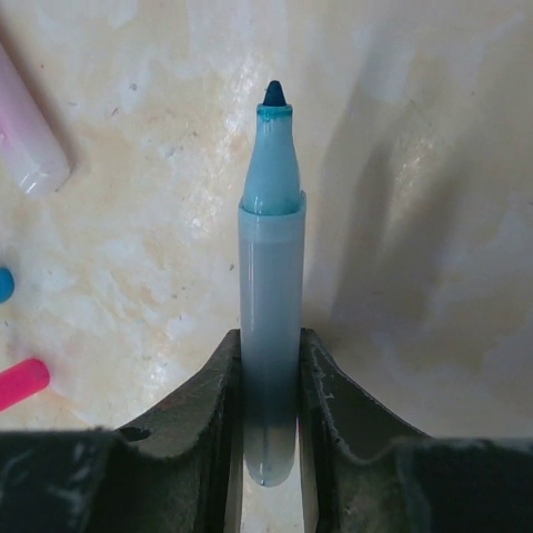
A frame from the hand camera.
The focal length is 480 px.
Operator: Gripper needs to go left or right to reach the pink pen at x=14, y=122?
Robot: left
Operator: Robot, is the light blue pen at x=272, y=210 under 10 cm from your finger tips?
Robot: Yep
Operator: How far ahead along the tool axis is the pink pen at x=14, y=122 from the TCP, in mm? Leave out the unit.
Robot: 67
